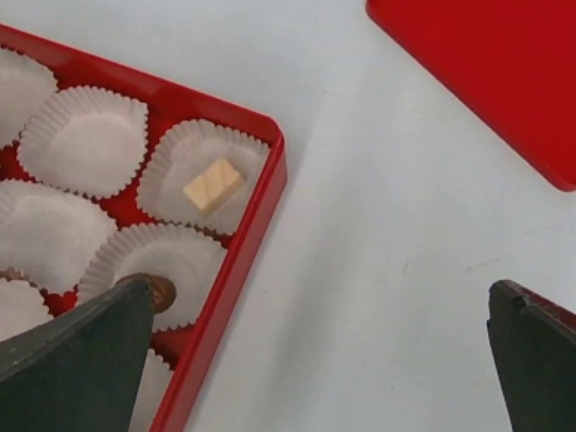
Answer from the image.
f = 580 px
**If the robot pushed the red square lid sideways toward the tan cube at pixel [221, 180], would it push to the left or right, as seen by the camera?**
Left

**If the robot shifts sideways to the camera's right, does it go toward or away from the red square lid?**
Toward

